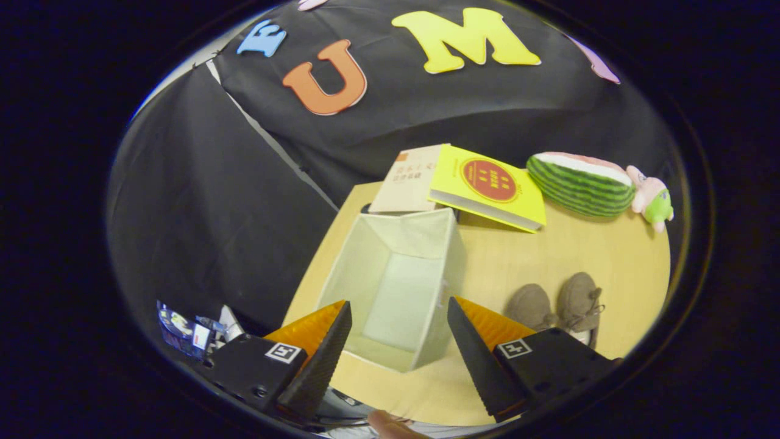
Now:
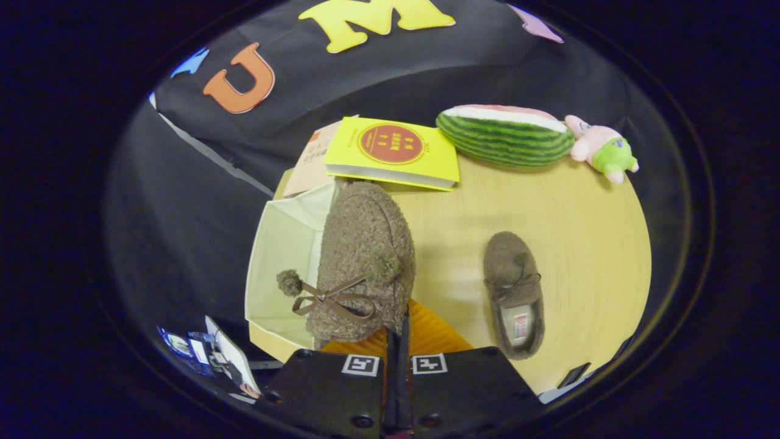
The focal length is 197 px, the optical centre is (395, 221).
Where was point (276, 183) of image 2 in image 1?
[343, 195]
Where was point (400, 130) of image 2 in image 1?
[496, 168]
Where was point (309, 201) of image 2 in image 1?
[414, 224]
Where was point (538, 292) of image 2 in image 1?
[598, 321]
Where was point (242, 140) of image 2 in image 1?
[315, 144]
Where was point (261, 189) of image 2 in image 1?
[324, 197]
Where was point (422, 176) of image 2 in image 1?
[518, 217]
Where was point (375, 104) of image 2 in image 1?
[463, 134]
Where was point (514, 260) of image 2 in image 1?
[589, 294]
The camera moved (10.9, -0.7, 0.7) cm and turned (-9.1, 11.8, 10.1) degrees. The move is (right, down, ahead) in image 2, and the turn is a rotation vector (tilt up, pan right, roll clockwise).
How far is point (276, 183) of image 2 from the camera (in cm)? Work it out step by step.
Same point in image 1: (343, 195)
Lens distortion: too large to triangulate
Depth by eye ≈ 87.2 cm
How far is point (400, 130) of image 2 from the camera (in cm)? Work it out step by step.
Same point in image 1: (496, 168)
Lens distortion: too large to triangulate
Depth by eye ≈ 40.2 cm
